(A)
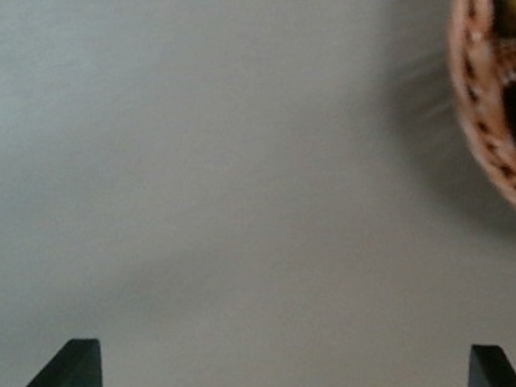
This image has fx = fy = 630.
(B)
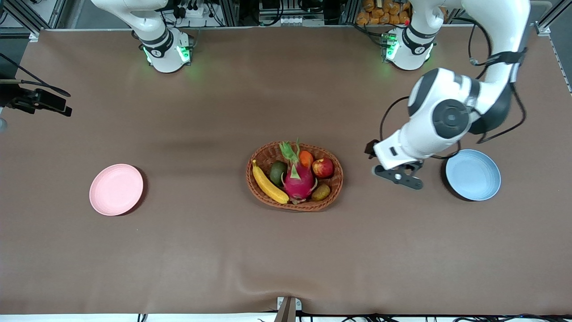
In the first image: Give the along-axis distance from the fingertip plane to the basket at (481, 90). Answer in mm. 146 millimeters
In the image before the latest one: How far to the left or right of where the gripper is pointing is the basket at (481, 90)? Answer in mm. Right: 86 millimeters
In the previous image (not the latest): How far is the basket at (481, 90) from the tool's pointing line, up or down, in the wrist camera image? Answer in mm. Up: 76 millimeters
